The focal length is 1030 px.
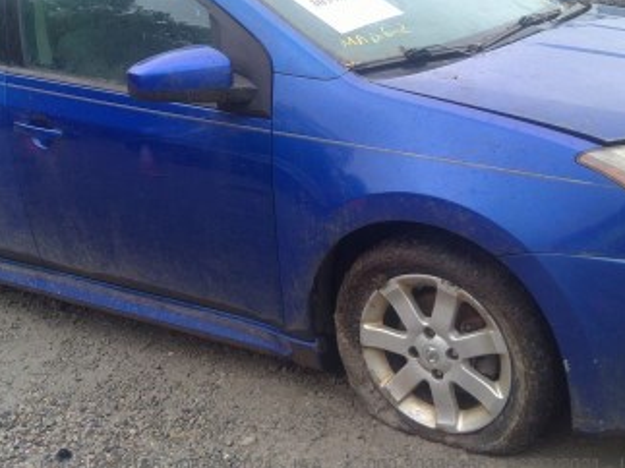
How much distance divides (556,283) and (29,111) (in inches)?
81.4

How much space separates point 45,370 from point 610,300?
227 centimetres

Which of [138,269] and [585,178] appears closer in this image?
[585,178]

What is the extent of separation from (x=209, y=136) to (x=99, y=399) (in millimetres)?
1092

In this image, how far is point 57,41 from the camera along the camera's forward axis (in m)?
3.78

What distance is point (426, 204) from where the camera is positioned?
2.86 metres

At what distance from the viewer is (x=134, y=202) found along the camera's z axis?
3566mm

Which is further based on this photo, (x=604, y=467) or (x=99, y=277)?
(x=99, y=277)

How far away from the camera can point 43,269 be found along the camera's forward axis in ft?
13.5

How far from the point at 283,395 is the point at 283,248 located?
65 centimetres

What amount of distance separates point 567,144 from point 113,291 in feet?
6.16

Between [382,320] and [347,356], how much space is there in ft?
0.65

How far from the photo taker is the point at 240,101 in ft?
10.5

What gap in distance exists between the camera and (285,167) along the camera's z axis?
3144 millimetres

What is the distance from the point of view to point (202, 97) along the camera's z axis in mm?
3173

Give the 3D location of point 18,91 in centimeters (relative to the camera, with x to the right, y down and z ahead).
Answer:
(-108, -52, 383)

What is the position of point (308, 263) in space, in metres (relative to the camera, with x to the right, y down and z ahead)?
(-0.01, 0.09, 3.19)

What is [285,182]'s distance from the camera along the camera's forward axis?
124 inches

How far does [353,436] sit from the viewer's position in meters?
3.32

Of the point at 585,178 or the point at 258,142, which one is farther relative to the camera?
the point at 258,142

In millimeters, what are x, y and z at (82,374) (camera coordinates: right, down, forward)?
(-866, 528, 3927)

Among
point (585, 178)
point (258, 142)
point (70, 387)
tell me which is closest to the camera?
point (585, 178)

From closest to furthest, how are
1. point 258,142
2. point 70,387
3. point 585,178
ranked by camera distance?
point 585,178, point 258,142, point 70,387
